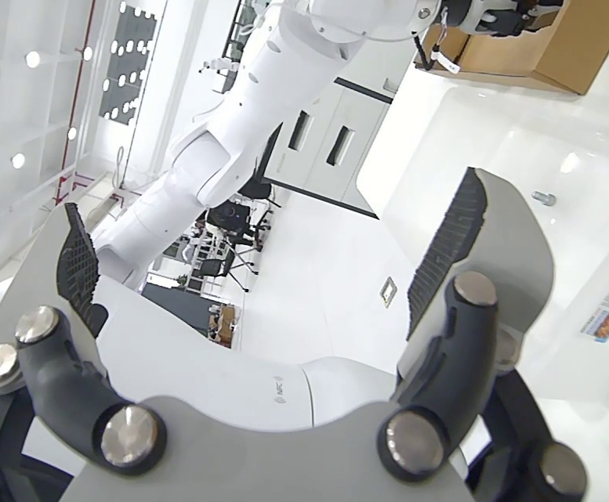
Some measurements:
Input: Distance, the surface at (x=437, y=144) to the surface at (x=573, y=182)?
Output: 0.180 metres
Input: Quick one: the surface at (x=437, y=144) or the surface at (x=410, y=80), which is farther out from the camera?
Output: the surface at (x=410, y=80)
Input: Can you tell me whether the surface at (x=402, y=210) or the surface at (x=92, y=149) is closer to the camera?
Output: the surface at (x=402, y=210)
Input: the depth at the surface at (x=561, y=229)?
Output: 0.377 metres
